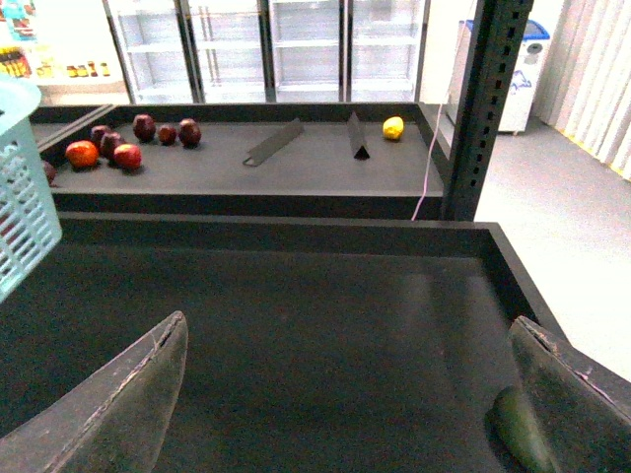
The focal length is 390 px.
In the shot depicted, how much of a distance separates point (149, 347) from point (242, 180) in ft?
3.356

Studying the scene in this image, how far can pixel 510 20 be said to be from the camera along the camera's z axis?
0.570m

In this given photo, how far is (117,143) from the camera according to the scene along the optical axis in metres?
1.195

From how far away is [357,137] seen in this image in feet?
4.106

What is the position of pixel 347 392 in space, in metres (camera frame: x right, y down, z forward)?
(0.043, 0.208, 0.536)

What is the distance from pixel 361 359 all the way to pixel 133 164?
92.8cm

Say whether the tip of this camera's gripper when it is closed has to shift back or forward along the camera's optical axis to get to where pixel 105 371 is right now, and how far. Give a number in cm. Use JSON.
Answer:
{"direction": "back", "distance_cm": 2.7}

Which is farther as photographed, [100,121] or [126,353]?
[100,121]

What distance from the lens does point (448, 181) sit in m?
0.782

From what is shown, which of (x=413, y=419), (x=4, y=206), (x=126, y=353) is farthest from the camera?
(x=413, y=419)

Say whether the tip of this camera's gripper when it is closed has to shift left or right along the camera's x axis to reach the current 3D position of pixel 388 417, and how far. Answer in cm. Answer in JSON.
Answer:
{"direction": "right", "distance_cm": 8.6}

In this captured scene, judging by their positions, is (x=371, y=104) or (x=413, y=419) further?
(x=371, y=104)

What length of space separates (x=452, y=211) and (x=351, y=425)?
1.552 ft

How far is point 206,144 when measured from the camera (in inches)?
52.22

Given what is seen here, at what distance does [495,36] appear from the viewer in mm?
586

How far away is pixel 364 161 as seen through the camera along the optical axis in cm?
116.5

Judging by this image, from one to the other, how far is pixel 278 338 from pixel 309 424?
15.3 cm

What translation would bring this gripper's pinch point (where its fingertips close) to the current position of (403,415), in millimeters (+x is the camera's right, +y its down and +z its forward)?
(105, 203, 404)

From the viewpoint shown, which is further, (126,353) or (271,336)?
(271,336)

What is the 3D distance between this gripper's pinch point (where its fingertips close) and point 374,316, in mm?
572

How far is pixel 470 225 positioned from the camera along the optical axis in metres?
0.763

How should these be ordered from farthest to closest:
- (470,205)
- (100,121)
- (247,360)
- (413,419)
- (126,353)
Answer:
(100,121), (470,205), (247,360), (413,419), (126,353)

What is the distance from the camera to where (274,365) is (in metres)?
0.576

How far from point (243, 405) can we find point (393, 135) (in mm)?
1022

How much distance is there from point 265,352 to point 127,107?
1319 millimetres

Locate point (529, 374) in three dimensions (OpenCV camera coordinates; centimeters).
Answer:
(5.1, 3.2, 9.3)

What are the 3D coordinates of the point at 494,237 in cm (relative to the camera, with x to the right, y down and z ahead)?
(33.1, -0.6, 72.5)
